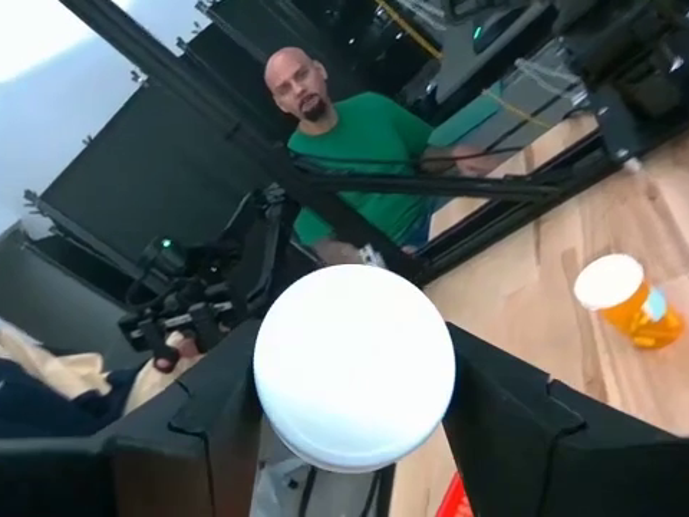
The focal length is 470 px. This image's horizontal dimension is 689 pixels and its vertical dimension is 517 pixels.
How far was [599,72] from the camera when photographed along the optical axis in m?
0.48

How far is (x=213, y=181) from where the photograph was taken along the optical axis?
7.901 ft

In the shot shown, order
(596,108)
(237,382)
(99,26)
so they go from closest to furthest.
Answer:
(237,382), (99,26), (596,108)

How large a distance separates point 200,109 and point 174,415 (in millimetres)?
584

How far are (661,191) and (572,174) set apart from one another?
4.18 inches

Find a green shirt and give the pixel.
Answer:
(361, 144)

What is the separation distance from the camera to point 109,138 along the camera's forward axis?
227.8cm

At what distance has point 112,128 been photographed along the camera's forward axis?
7.512 feet

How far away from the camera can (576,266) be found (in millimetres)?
482

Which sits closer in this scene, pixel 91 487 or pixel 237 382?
pixel 91 487

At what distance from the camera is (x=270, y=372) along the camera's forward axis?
0.08 meters

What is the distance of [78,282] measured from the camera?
2.79 meters

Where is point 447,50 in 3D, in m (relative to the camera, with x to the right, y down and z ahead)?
(0.258, -0.526, 1.197)

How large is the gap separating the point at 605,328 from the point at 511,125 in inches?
100.60

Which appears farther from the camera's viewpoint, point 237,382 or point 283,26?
point 283,26

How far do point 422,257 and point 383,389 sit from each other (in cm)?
64.0

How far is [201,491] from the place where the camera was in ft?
0.19

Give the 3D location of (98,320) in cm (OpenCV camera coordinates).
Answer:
(-154.2, 39.0, 279.4)
